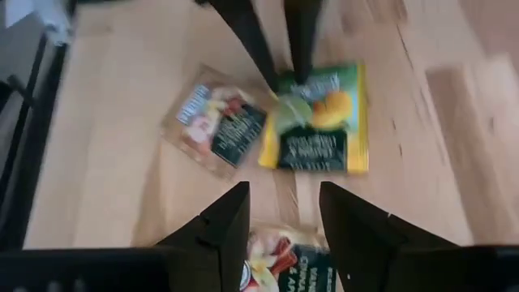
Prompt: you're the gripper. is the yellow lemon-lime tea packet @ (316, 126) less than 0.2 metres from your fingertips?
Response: Yes

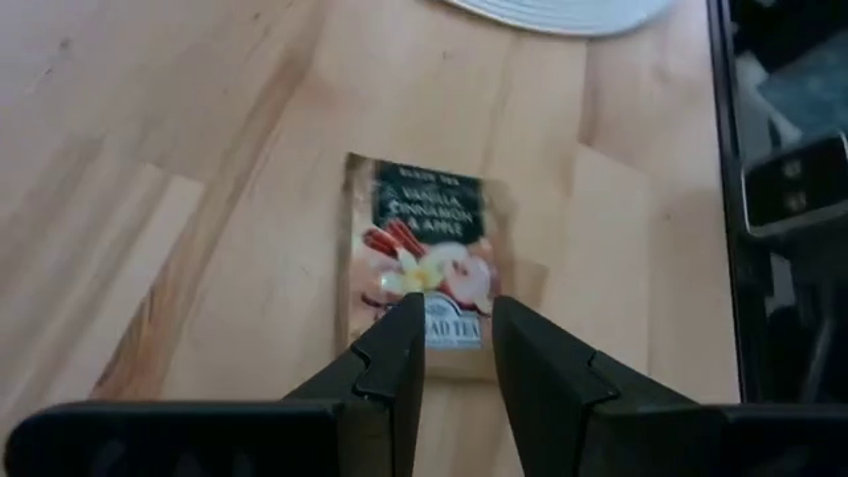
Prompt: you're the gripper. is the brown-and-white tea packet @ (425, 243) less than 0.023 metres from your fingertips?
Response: No

